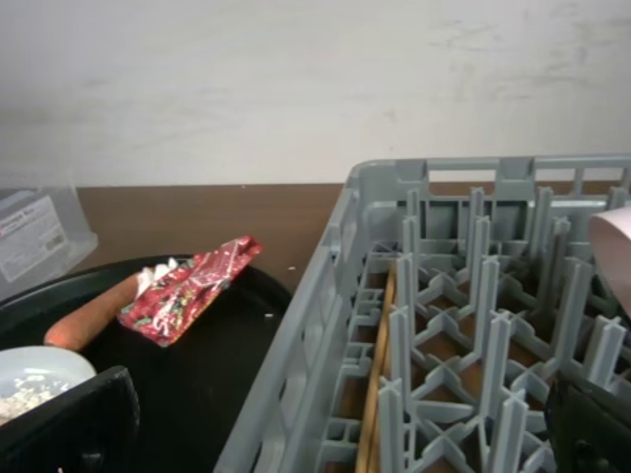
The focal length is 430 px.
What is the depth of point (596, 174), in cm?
56.3
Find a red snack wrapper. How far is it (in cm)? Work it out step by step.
Position in the image: (162, 313)
Endpoints: (141, 333), (235, 239)
Apparent size = sqrt((235 - 141)^2 + (333 - 239)^2) = 133 px
Physical size: about 12.0 cm
Distance = focal length * physical size / apparent size = 430 * 12.0 / 133 = 38.8 cm
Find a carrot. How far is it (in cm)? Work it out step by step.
Position in the image: (80, 326)
Endpoints: (54, 346), (137, 284)
Apparent size = sqrt((137 - 54)^2 + (346 - 284)^2) = 104 px
Physical size: about 9.0 cm
Distance = focal length * physical size / apparent size = 430 * 9.0 / 104 = 37.2 cm
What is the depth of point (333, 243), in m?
0.309
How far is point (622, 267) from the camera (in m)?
0.294
